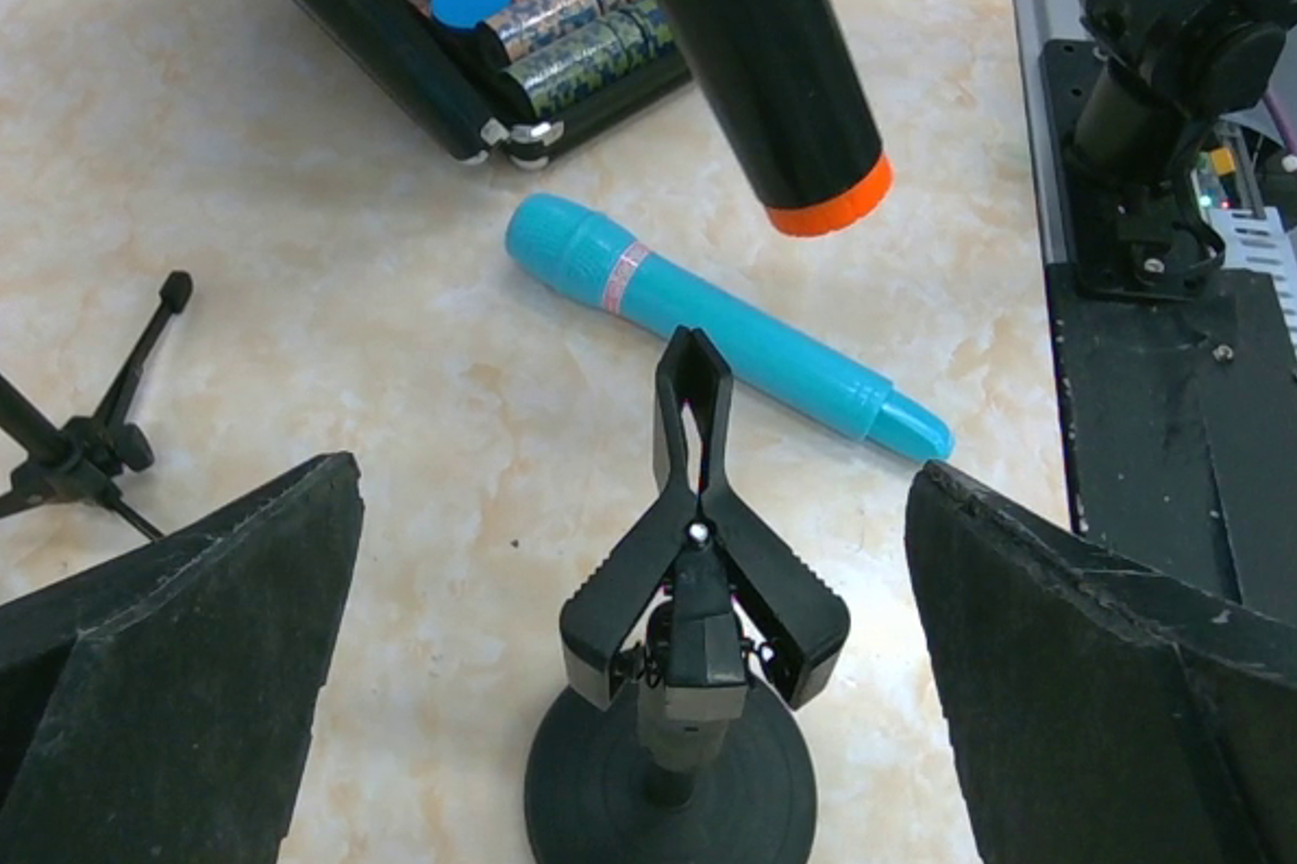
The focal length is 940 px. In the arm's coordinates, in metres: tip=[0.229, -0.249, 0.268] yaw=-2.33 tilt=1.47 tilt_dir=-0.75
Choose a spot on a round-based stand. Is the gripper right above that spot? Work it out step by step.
Round-based stand: at (732, 841)
Going straight down, the gripper lands at: (631, 558)
Error right in the image: about 0.026 m
Error up in the image: about -0.018 m
Image right, in the arm's axes = (cos(yaw), sin(yaw)) = (cos(-2.33), sin(-2.33)) = (-0.688, -0.725)
Image up, in the arm's axes = (-sin(yaw), cos(yaw)) = (0.725, -0.688)
Move = error right * image right + error up * image up = 0.026 * (-0.688, -0.725) + (-0.018) * (0.725, -0.688) = (-0.031, -0.006) m
Target = tip + move = (0.229, -0.249) + (-0.031, -0.006) = (0.198, -0.255) m
Distance to move = sqrt((-0.031)^2 + (-0.006)^2) = 0.032 m
Lined up (within 0.02 m)? 0.032 >= 0.02, so no
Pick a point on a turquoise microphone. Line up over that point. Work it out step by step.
Turquoise microphone: at (571, 244)
Going straight down, the gripper lands at: (631, 558)
Error right in the image: about -0.038 m
Error up in the image: about 0.240 m
Image right, in the arm's axes = (cos(yaw), sin(yaw)) = (cos(-2.33), sin(-2.33)) = (-0.688, -0.725)
Image up, in the arm's axes = (-sin(yaw), cos(yaw)) = (0.725, -0.688)
Move = error right * image right + error up * image up = -0.038 * (-0.688, -0.725) + 0.240 * (0.725, -0.688) = (0.200, -0.138) m
Target = tip + move = (0.229, -0.249) + (0.200, -0.138) = (0.429, -0.387) m
Distance to move = sqrt(0.200^2 + (-0.138)^2) = 0.243 m
Lined up before moving (within 0.02 m)? 0.243 >= 0.02, so no
